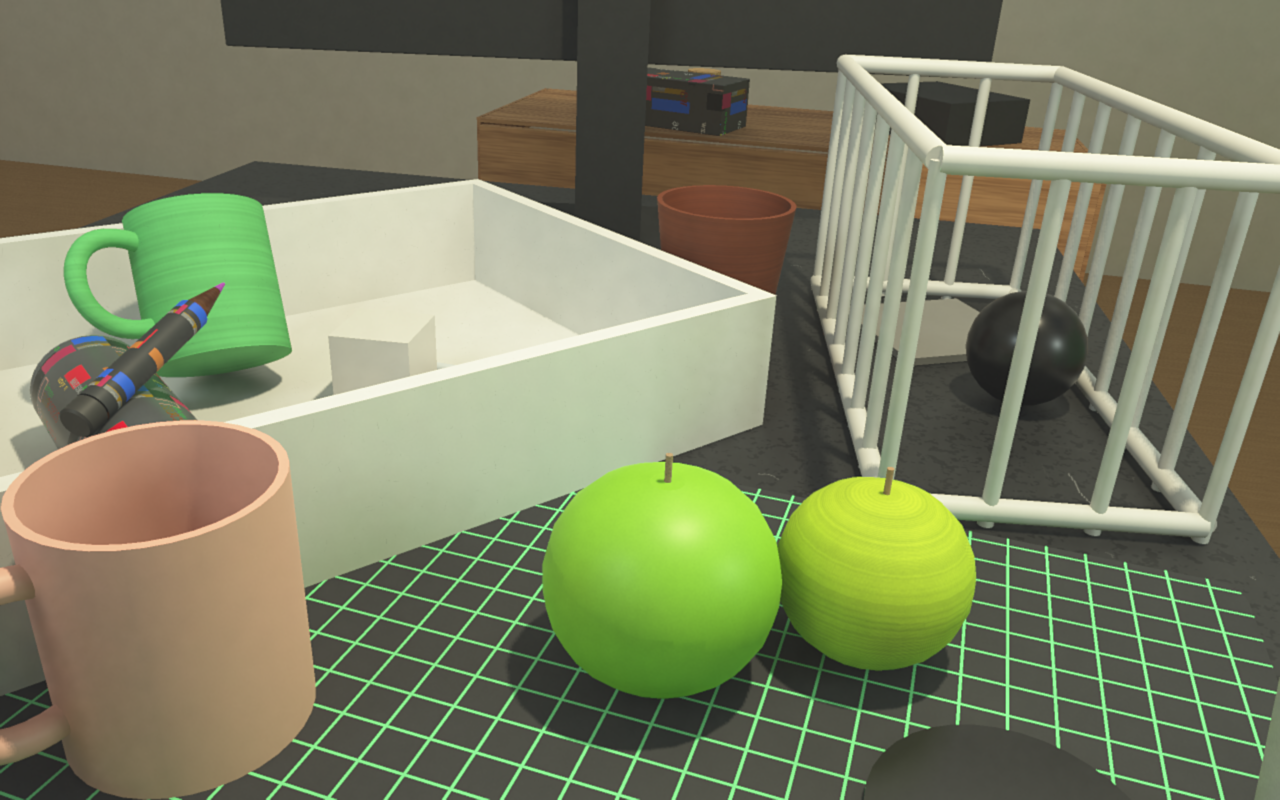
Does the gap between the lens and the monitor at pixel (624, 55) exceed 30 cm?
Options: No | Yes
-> Yes
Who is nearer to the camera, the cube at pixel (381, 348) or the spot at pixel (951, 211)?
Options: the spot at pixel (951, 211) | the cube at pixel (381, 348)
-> the cube at pixel (381, 348)
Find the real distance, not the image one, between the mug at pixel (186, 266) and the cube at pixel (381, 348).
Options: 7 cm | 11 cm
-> 11 cm
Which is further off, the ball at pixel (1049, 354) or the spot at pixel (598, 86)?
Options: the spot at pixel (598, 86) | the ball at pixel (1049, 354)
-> the spot at pixel (598, 86)
